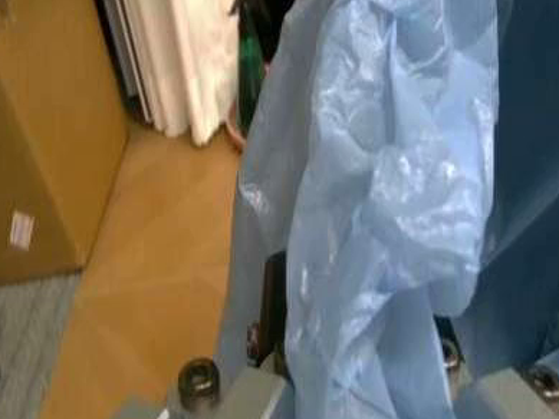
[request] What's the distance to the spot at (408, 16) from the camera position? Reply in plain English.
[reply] The depth is 93 millimeters.
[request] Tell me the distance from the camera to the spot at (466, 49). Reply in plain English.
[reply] Close to 100 millimeters.
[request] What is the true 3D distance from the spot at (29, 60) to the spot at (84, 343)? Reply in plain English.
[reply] That's roughly 312 millimeters.
